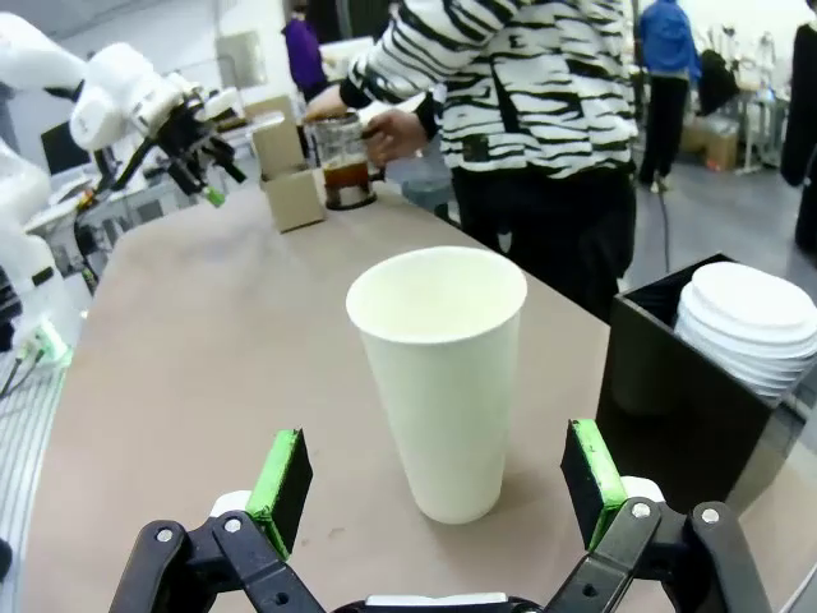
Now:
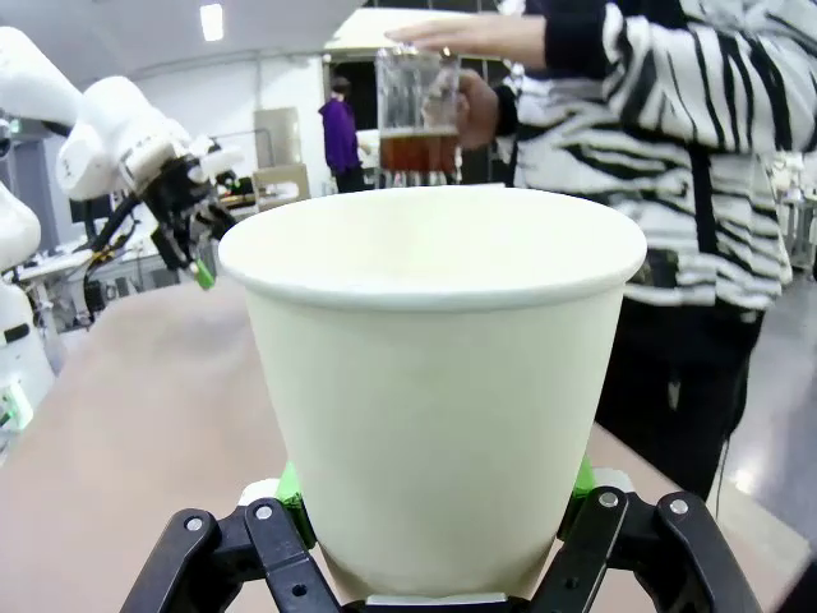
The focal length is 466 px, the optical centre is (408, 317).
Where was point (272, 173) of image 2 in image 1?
[258, 105]
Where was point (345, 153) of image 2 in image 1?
[310, 70]
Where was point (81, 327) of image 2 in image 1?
[76, 272]
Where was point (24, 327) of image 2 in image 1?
[49, 270]
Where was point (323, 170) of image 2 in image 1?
[290, 86]
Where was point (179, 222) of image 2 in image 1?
[189, 156]
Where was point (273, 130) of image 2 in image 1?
[236, 55]
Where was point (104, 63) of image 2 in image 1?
[61, 16]
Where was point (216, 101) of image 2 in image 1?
[176, 34]
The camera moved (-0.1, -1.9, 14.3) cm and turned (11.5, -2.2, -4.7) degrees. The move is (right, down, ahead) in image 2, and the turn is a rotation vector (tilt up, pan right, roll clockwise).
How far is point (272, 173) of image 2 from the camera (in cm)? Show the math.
Match in image 1: (258, 105)
Lens distortion: too large to triangulate
Depth by eye: about 66.8 cm
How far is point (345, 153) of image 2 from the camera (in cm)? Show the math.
Match in image 1: (310, 70)
Lens distortion: too large to triangulate
Depth by eye: about 416.7 cm
